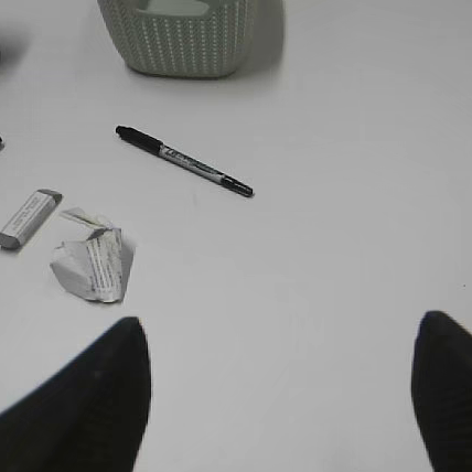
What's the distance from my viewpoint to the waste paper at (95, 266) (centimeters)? About 38.0 cm.
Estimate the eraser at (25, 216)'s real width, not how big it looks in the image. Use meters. About 0.020 m.
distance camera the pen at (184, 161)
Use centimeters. About 46.0 cm.
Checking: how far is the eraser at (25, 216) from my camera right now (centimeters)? About 40.9 cm.
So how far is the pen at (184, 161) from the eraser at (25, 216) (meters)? About 0.130 m.
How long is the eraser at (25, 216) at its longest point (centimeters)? About 5.7 cm.
